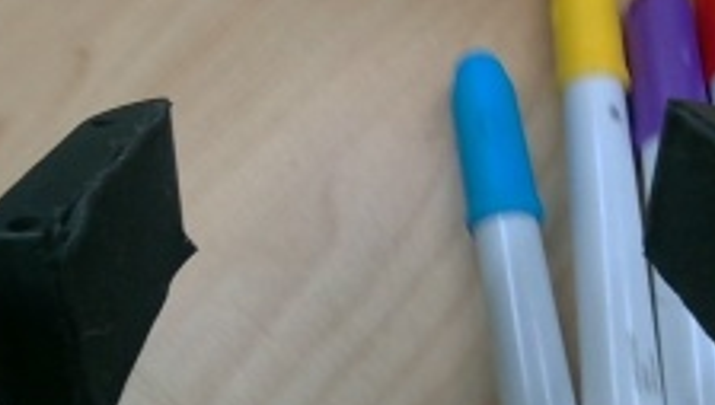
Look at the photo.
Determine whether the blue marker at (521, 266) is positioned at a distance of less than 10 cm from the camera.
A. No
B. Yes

A

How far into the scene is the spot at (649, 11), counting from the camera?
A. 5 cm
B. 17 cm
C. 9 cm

B

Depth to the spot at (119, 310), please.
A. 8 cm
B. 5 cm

A

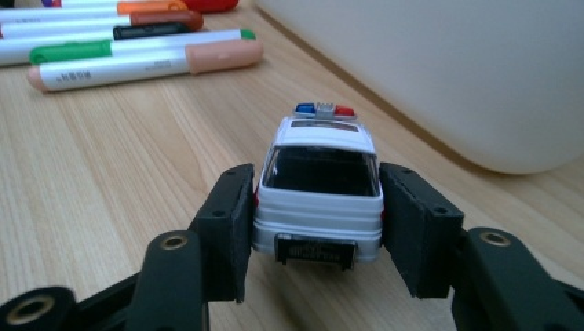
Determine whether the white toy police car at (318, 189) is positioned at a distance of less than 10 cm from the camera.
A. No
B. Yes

B

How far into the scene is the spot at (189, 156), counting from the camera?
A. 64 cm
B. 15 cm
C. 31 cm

B

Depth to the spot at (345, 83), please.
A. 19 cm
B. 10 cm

A

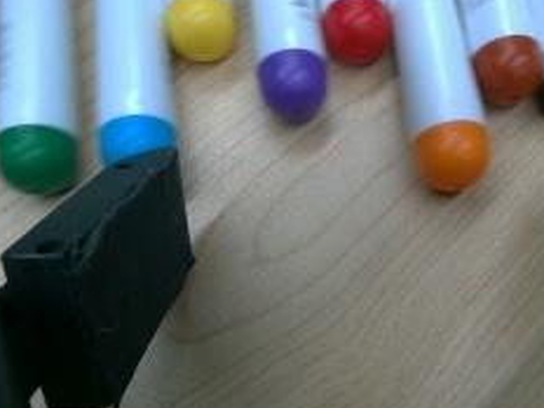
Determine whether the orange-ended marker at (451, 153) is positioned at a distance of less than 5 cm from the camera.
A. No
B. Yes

A

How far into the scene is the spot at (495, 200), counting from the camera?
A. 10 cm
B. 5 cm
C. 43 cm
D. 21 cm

A

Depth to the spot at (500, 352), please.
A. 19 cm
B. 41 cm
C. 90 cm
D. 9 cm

D

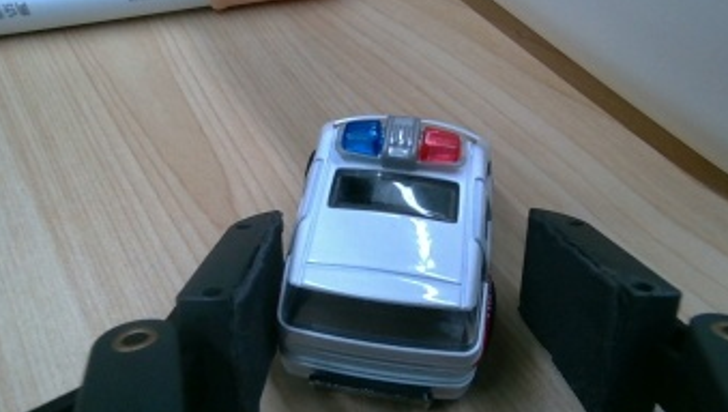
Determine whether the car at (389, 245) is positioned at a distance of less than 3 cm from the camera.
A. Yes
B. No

B

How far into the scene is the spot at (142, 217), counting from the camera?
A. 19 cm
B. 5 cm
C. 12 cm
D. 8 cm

C

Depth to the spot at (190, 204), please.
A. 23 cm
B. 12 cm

B

